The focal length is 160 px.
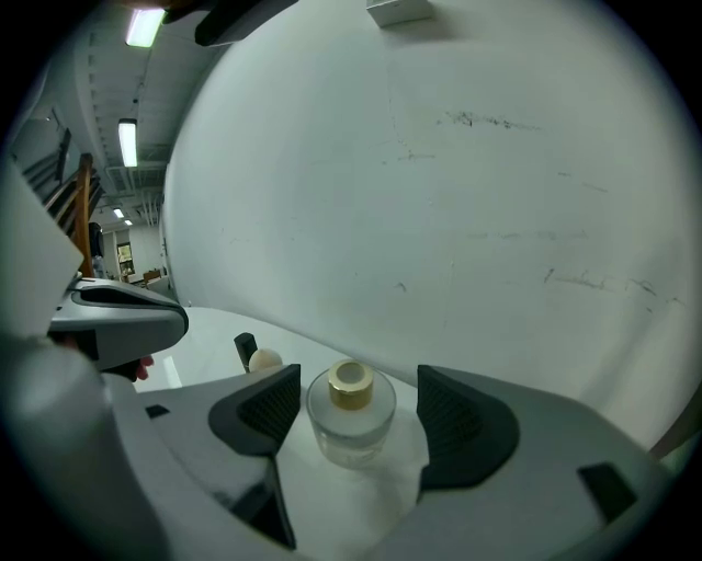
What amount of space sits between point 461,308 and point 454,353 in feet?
0.194

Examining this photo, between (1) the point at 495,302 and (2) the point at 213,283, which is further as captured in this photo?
(2) the point at 213,283

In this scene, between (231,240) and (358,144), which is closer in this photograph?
(358,144)

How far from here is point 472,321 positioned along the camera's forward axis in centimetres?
15.4

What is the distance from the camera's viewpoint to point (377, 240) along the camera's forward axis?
18.6cm

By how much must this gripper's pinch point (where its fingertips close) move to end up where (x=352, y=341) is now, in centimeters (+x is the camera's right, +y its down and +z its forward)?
(0.6, 3.6, 13.8)

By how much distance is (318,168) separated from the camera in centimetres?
19.9

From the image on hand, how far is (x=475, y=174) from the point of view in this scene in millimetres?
119

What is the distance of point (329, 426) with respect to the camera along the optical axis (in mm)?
84

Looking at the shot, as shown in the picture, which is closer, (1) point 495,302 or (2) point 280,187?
(1) point 495,302

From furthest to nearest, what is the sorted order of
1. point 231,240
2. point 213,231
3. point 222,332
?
point 213,231
point 231,240
point 222,332

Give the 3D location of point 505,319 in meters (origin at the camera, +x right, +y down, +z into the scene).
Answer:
(0.160, 0.039, 0.135)

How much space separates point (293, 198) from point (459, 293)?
0.261 metres

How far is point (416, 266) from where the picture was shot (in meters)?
0.172

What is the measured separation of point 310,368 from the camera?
23.7 centimetres

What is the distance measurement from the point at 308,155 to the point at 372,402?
11.75 inches

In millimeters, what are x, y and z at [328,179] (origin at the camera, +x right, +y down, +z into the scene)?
(-32, -137, 196)

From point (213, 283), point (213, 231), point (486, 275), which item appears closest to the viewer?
point (486, 275)

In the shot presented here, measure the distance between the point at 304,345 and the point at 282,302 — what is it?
0.095 meters

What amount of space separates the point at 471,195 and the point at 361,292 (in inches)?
6.49

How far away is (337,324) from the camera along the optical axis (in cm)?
25.1

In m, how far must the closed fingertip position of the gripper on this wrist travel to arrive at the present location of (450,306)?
0.129

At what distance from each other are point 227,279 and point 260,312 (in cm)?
19.7

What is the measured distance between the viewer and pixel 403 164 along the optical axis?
15.0 cm

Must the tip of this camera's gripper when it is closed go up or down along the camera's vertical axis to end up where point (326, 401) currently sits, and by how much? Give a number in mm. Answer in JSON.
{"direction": "down", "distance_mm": 29}

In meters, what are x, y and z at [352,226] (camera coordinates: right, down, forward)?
(-0.001, -0.070, 0.197)

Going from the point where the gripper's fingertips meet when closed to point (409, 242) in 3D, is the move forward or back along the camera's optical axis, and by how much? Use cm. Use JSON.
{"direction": "forward", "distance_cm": 6.3}
